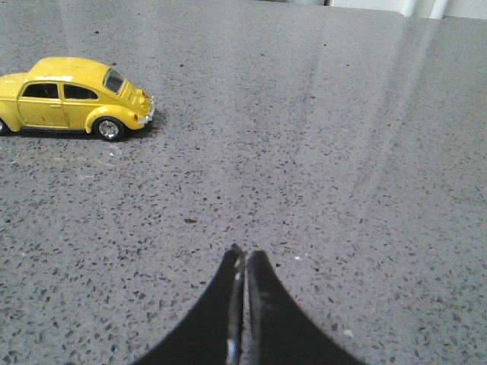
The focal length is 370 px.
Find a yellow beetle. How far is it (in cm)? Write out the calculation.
Location: (66, 93)
Opposite edges: (75, 130), (79, 58)
Span in the image = sqrt((79 - 75)**2 + (130 - 58)**2) = 72 px
Physical span ~ 4.7 cm
Distance = focal length * physical span / span in the image = 370 * 4.7 / 72 = 24.2 cm
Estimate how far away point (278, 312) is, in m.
0.078
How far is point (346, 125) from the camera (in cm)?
28.2
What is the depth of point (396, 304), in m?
0.158
